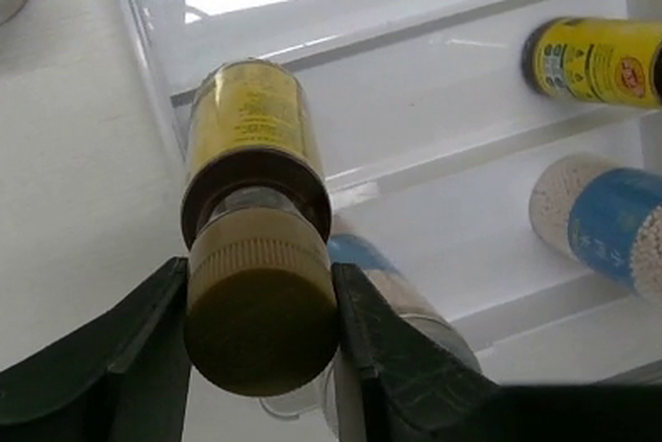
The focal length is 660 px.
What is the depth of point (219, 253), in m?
0.120
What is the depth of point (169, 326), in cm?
11.8
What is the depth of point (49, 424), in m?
0.063
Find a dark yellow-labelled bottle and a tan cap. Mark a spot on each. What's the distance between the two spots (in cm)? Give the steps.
Dark yellow-labelled bottle: at (645, 64), depth ≈ 27.6 cm
Tan cap: at (260, 334), depth ≈ 11.5 cm
Offset across the image ≈ 17.5 cm
Depth offset = 27.6 - 11.5 = 16.1 cm
Straight-line distance = √(offset across the image² + depth offset²) = √(17.5² + 16.1²) = 23.8 cm
